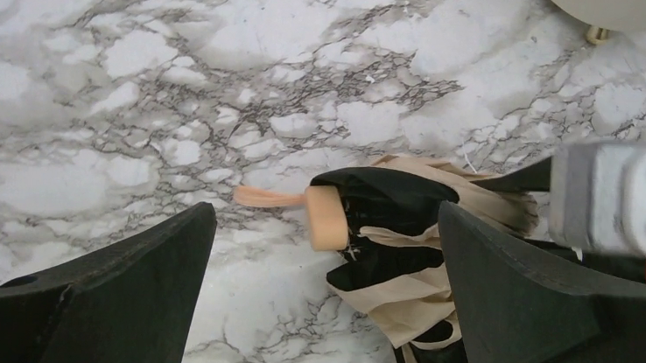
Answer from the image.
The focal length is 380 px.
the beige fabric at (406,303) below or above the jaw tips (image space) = below
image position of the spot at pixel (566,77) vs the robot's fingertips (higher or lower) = higher
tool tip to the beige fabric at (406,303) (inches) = 6
